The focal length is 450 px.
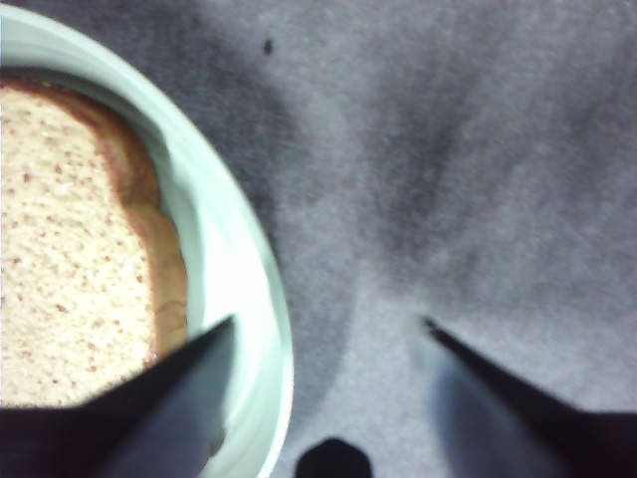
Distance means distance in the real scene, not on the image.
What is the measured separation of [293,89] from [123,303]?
0.088 metres

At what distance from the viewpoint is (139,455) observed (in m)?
0.073

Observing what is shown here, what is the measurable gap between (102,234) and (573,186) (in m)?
0.141

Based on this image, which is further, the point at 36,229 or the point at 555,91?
the point at 36,229

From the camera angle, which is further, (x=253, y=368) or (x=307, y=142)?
(x=253, y=368)

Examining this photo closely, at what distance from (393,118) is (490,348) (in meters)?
0.077

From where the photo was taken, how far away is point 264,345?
5.99 inches

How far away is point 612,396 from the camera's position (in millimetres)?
136

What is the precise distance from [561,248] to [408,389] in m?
0.068

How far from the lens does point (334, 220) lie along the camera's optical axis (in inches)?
5.65

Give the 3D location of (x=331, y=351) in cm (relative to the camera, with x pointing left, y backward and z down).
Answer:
(-0.2, -15.8, 4.0)

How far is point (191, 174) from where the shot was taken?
0.146 m

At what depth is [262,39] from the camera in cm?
13.2

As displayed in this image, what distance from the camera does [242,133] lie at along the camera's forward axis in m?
0.143

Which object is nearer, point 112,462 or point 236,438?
point 112,462

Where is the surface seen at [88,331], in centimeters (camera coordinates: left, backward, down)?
(8.2, -15.6, 3.2)

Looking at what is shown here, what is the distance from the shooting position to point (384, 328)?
0.150 metres
